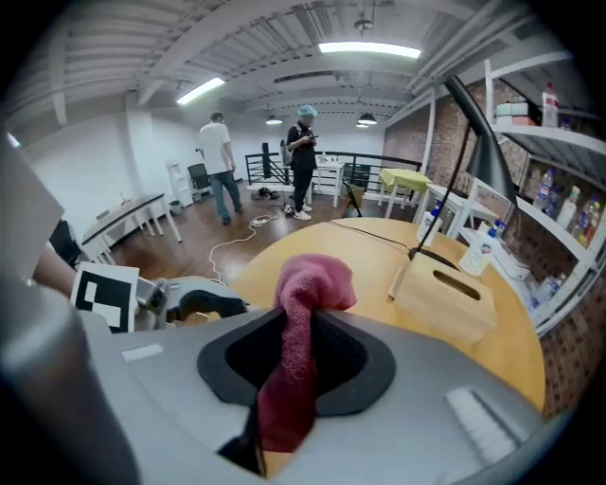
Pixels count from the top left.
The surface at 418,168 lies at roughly 225 centimeters from the camera.
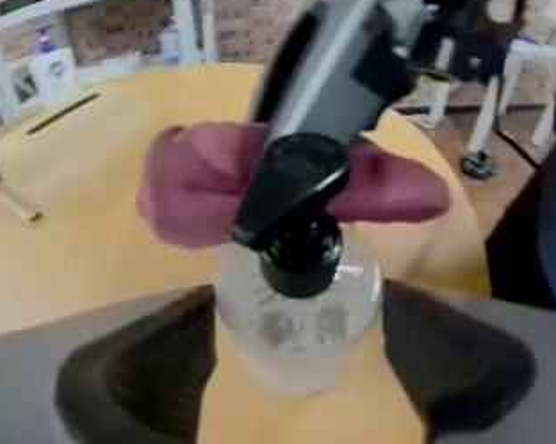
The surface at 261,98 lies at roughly 13 centimeters from the camera.
